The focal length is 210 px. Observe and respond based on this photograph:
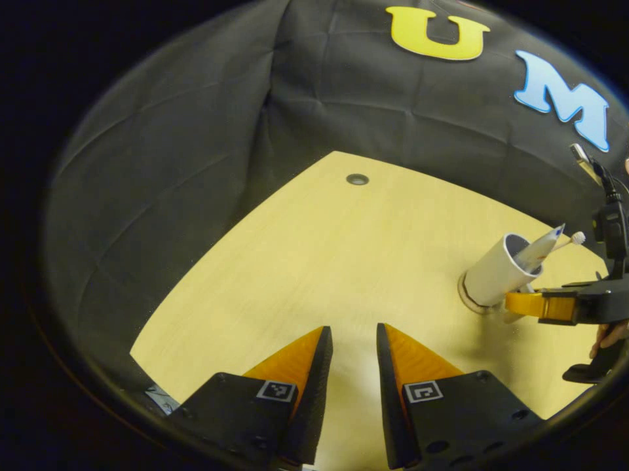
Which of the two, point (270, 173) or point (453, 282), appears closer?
point (453, 282)

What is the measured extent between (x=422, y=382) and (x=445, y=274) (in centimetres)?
31.1

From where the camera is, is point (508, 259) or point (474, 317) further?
point (474, 317)

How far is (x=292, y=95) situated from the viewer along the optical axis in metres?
0.675

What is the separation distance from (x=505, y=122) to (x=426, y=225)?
49.5 centimetres

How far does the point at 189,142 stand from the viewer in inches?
22.38

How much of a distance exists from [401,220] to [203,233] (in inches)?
32.26

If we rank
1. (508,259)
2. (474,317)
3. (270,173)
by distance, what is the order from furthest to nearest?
(270,173)
(474,317)
(508,259)

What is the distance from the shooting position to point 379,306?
288 mm

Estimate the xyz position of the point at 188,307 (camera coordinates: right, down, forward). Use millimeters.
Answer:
(-226, 135, 298)

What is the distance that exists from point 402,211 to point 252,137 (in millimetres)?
750

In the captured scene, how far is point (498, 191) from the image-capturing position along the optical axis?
0.497m

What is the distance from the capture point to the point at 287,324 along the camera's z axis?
28.1 centimetres

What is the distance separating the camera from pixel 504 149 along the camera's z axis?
398 mm

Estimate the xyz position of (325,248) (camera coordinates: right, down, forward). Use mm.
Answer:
(21, 28, 382)

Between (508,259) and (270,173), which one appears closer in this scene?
(508,259)

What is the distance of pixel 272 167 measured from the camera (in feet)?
3.367

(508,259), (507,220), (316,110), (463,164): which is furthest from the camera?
(316,110)

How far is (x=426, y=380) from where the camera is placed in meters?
0.064

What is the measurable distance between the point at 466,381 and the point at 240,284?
34.4cm

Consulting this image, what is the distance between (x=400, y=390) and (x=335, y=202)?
443mm

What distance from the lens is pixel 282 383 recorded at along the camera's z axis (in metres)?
0.071

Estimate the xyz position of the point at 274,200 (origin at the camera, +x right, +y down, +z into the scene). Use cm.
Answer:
(-9.7, -9.3, 48.6)
